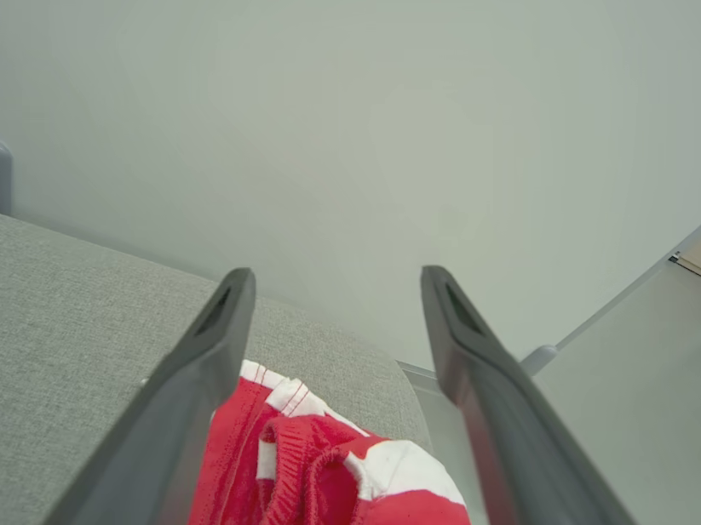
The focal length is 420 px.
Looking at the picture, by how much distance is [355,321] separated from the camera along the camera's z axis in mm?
758

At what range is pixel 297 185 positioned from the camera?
0.573 m

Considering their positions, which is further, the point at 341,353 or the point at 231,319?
the point at 341,353

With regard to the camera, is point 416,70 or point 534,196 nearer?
point 416,70

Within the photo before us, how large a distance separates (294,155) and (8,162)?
37.9 cm

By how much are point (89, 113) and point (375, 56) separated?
35.0 cm

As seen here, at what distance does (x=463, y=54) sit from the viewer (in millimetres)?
487

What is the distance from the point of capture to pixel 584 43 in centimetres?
49.2

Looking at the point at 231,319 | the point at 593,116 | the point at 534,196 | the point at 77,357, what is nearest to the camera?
the point at 231,319

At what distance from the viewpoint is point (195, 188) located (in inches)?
22.06

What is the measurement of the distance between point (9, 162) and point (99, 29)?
0.233m

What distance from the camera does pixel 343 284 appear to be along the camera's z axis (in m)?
0.699

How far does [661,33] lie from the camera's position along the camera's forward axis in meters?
0.485

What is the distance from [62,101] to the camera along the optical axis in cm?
47.2

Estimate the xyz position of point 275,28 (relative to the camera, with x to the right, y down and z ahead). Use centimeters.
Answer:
(-8.1, -25.6, 44.5)

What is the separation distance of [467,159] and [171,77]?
15.27 inches

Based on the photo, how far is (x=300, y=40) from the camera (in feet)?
1.495

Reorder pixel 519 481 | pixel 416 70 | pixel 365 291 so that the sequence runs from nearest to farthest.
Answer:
pixel 519 481
pixel 416 70
pixel 365 291

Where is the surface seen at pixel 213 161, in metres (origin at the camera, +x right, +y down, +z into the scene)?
(-0.179, -0.132, 0.537)

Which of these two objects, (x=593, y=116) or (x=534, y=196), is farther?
(x=534, y=196)

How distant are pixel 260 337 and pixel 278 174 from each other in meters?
0.287

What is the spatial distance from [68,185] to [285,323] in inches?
15.89

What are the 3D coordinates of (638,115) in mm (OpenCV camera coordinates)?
(367, -188, 547)
